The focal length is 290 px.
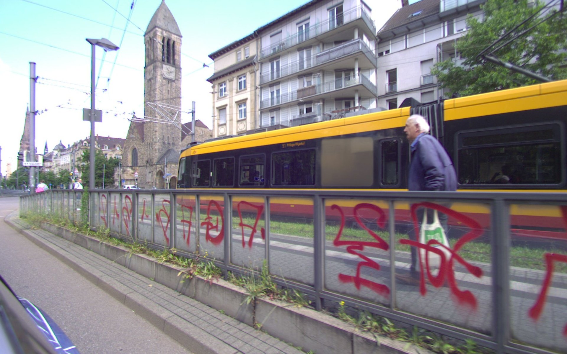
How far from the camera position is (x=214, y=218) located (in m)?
12.0

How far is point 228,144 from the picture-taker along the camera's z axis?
1245 centimetres

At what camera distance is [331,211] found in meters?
8.98

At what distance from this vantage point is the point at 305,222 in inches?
391

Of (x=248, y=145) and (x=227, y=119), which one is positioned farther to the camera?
(x=227, y=119)

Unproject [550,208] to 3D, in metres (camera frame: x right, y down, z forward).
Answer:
(1.35, 0.16, 1.47)

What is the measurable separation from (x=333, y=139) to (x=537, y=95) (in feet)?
15.5

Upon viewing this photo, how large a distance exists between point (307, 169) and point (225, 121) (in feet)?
91.7

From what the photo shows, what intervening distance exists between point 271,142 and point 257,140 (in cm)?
75

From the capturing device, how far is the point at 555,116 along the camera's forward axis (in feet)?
18.8

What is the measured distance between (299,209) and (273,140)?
8.80 ft

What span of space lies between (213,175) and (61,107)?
11.6 meters

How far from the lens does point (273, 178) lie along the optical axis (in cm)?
1068

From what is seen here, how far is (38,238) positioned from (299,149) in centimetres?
754

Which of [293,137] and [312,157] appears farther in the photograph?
[312,157]

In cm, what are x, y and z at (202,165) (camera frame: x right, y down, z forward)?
(-373, -47, 1438)

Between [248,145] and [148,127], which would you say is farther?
[148,127]

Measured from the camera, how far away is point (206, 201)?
13.4 m

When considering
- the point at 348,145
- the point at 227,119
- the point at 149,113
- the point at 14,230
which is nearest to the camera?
the point at 348,145

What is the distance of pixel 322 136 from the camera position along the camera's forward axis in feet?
30.5

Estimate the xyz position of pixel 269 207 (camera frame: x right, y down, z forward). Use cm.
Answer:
(-34, 112, 1069)

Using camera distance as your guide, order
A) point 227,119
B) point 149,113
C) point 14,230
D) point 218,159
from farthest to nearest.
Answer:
point 149,113 > point 227,119 > point 218,159 > point 14,230

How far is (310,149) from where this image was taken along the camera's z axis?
9.61 metres
